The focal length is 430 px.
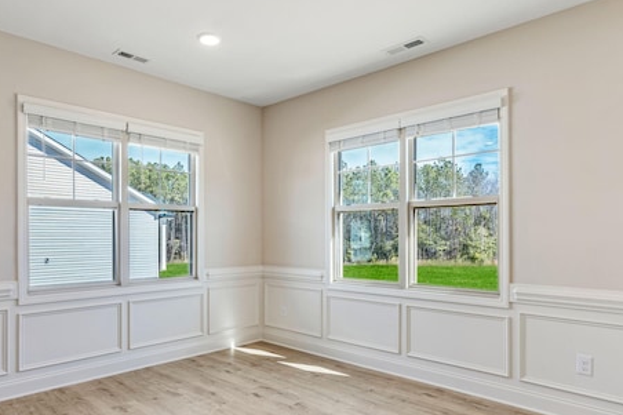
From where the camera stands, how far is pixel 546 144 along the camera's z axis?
329 centimetres

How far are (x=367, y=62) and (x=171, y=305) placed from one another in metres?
3.05

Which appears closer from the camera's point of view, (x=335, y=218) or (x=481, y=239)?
(x=481, y=239)

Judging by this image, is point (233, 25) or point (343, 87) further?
point (343, 87)

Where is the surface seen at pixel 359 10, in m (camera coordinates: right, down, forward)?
(0.32, -1.38, 3.12)

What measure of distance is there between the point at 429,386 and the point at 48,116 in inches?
155

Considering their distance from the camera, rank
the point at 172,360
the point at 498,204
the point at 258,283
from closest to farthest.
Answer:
the point at 498,204
the point at 172,360
the point at 258,283

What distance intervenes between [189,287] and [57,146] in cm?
188

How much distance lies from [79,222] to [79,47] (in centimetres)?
151

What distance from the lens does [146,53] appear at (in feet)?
12.2

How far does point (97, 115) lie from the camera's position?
3793 millimetres

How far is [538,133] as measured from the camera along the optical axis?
10.9 feet

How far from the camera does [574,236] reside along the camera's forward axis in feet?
10.3

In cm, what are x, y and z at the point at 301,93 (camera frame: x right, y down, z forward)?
(-13, -127, 488)

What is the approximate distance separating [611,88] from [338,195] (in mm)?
2428

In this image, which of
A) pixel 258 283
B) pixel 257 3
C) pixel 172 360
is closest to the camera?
pixel 257 3

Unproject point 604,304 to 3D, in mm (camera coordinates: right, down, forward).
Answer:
(1921, 642, 2993)

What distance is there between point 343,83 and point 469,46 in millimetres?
1285

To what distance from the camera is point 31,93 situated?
3397 mm

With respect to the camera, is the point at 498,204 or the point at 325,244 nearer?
the point at 498,204

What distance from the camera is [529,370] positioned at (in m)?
3.28

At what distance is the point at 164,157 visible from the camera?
4408 millimetres

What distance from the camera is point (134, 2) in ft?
9.52
